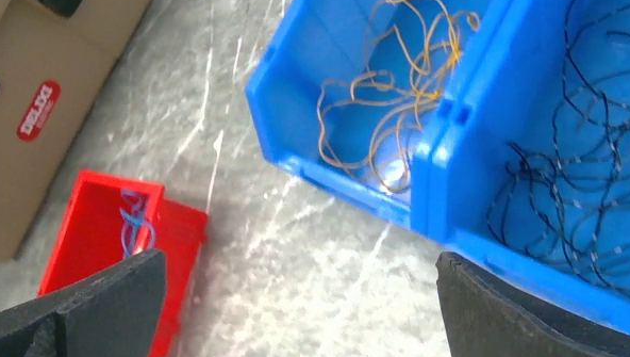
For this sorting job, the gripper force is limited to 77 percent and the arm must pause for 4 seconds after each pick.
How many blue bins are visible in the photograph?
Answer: Two blue bins are visible.
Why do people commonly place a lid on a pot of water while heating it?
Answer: A lid keeps heat in, so the water boils sooner.
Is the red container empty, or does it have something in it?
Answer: The red container is not empty, as it has a blue strand in it.
For this image, determine the depth of the blue bin at (441, 163).
Answer: 25.8 cm
Is the point at (214, 188) or the point at (487, 352) the nearer one?
Answer: The point at (487, 352)
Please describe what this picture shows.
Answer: The picture shows a grey, marbled surface with blue bins holding yellow-orange and dark cables, a red container with a blue strand, part of a cardboard box, and two dark gripper fingers at the lower edge.
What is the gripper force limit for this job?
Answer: The gripper force limit is 77 percent.
Which is more close to camera, the point at (438, 315) or the point at (425, 79)?
Answer: The point at (438, 315)
